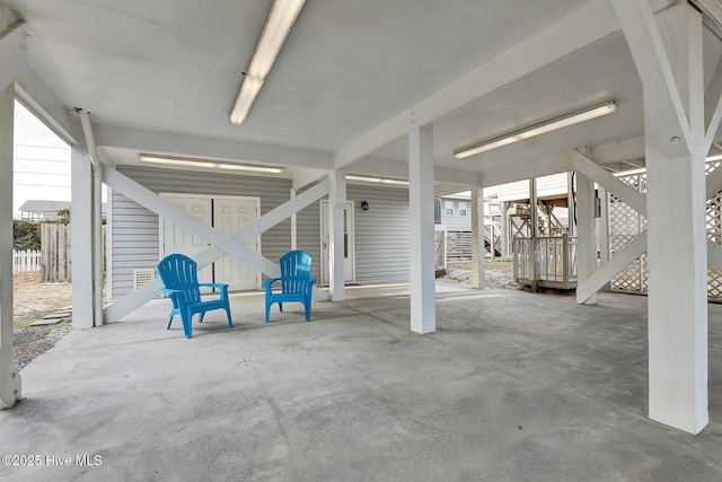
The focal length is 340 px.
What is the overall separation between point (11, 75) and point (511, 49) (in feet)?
11.9

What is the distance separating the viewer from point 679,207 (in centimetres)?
185

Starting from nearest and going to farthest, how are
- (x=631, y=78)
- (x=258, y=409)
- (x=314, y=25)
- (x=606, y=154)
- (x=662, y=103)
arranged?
(x=662, y=103)
(x=258, y=409)
(x=314, y=25)
(x=631, y=78)
(x=606, y=154)

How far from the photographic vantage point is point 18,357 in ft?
10.7

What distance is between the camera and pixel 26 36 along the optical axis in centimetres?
252

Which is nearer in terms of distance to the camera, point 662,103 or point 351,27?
point 662,103

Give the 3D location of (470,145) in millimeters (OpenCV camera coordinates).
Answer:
(1834, -1599, 5668)

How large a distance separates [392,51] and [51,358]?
421cm

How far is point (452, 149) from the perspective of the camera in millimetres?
6008

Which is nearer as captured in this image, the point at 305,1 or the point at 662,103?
the point at 662,103

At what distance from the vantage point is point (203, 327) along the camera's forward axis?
14.3ft

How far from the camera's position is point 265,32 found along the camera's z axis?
99.7 inches

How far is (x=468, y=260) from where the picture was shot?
15852mm

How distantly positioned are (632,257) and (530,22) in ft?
14.2

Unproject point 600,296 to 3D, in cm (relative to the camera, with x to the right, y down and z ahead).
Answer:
(471, 109, 668)

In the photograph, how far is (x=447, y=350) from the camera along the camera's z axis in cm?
331

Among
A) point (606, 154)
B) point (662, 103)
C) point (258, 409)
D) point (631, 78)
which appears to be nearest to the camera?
point (662, 103)

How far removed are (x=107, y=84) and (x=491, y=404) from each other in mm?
4534

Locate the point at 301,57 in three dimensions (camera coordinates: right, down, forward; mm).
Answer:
(-522, -1620, 2994)

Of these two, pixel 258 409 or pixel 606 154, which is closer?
pixel 258 409

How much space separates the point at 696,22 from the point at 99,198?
608 centimetres

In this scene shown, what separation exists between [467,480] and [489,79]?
3.06 metres

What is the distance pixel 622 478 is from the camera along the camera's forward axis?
1.49 meters
